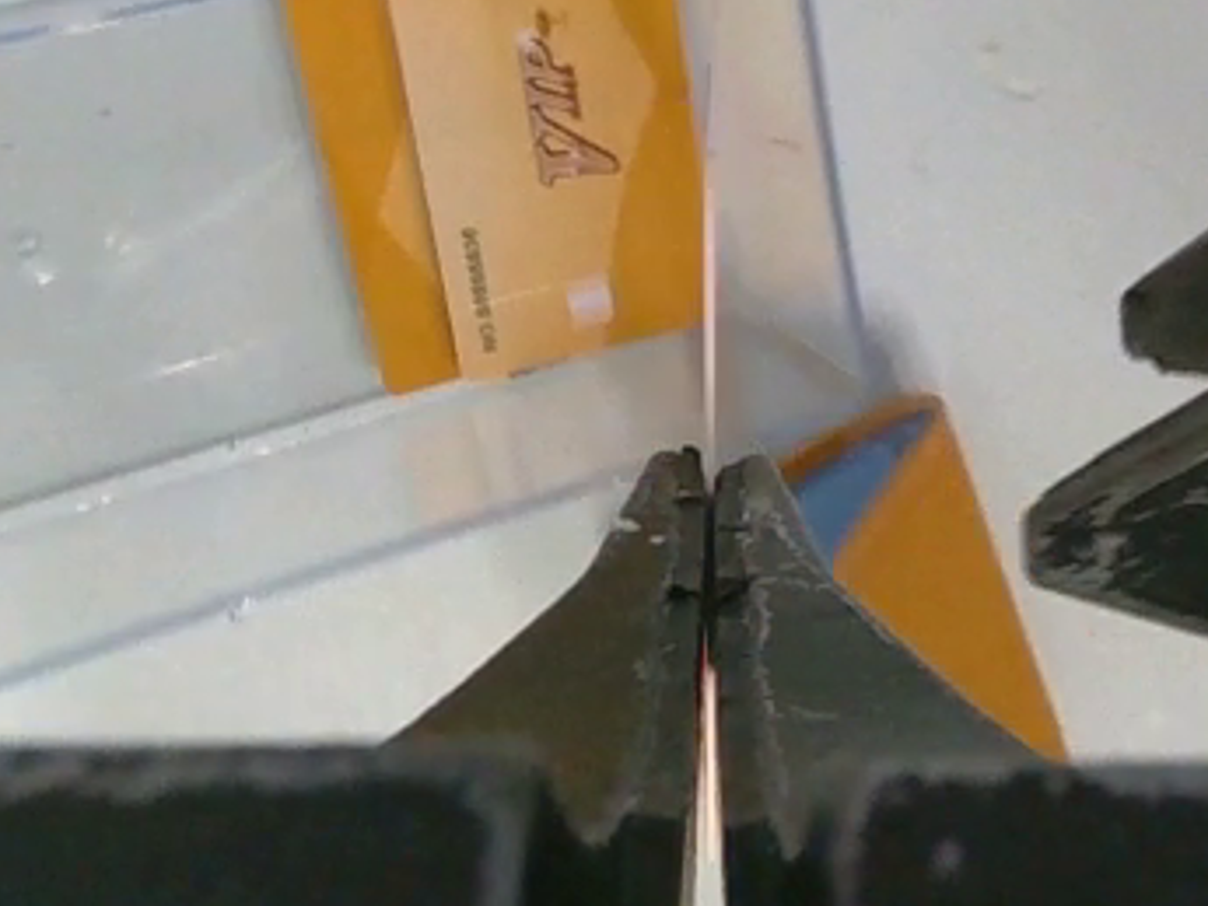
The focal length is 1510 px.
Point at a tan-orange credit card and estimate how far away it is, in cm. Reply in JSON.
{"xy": [488, 47], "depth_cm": 28.3}
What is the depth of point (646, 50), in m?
0.296
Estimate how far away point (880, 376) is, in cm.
33.6
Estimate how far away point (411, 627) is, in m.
0.310
